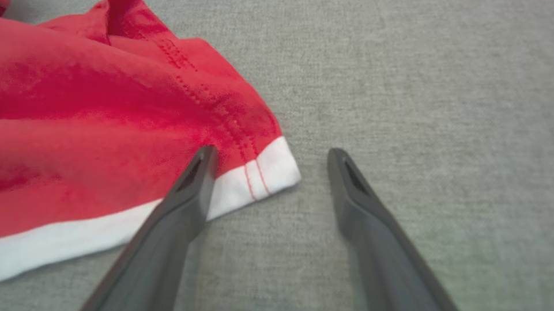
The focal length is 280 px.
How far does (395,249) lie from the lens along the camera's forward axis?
0.225 feet

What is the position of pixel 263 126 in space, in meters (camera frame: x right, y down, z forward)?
(-0.005, -0.010, 0.099)

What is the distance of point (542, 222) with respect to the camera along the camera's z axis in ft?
0.271

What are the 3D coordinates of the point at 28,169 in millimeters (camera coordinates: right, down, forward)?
(-86, 5, 95)

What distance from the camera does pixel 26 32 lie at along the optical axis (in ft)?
0.340

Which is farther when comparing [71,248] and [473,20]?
[473,20]

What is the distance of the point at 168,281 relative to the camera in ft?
0.217

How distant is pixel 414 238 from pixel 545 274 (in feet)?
0.115

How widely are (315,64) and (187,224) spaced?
0.085 meters

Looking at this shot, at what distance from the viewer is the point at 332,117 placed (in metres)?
0.108

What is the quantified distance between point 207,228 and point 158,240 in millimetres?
25

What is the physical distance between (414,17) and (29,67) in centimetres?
16.7

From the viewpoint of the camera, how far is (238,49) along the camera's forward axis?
13.3 centimetres

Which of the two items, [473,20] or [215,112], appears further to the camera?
[473,20]

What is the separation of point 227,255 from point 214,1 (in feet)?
0.466

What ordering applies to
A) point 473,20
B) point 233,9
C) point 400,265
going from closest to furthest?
point 400,265, point 473,20, point 233,9

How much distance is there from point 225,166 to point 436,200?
0.230 ft

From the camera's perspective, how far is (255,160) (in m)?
0.100

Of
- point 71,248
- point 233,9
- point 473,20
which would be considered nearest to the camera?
point 71,248

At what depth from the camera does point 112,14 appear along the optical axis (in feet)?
0.435

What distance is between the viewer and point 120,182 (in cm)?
9.7

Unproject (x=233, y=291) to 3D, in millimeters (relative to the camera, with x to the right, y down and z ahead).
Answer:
(-13, 39, 83)

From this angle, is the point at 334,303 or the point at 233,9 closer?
the point at 334,303
